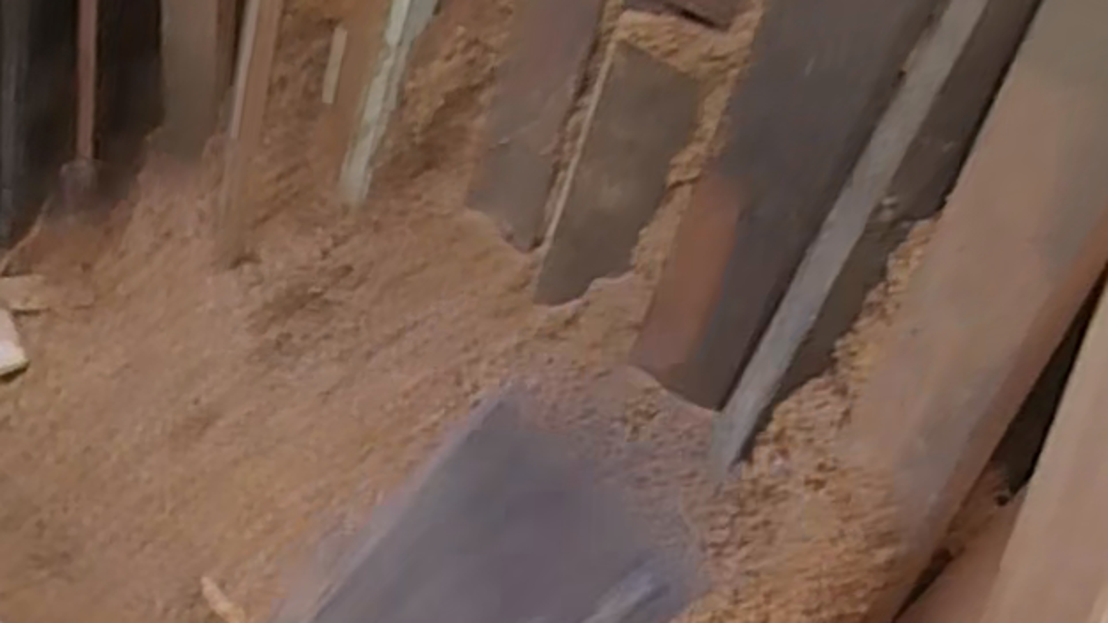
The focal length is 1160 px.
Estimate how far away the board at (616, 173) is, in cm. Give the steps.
Edges: (650, 55), (560, 303)
Actual size ≈ 25.0 cm
Apparent size = sqrt((650 - 560)^2 + (303 - 55)^2) = 264 px
Distance = focal length * actual size / apparent size = 1160 * 25.0 / 264 = 109.8 cm
